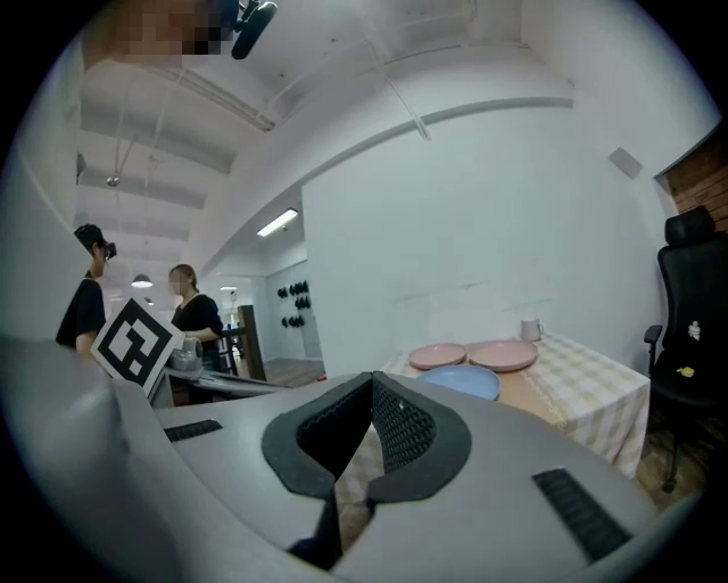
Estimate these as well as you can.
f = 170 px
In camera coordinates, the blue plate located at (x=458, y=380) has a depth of 447mm.
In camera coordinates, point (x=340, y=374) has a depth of 1089mm.
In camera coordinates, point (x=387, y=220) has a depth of 963mm.
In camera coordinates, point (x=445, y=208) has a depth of 821mm.
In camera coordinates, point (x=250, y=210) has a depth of 1593mm.
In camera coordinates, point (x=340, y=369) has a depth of 1091mm.
